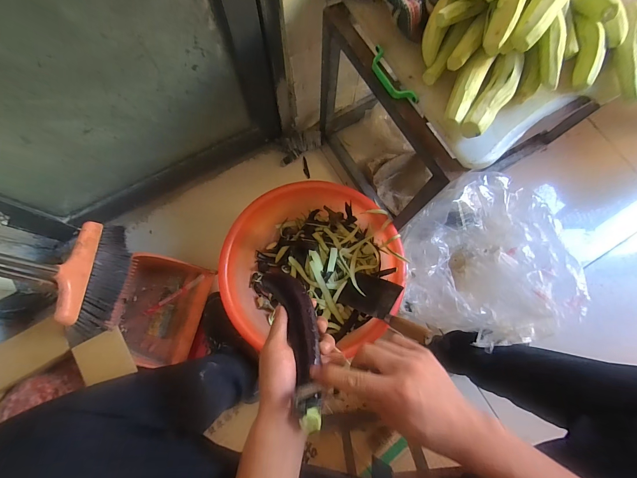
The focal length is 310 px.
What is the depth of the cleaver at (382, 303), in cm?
67.5
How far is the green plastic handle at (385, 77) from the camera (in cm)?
52.8
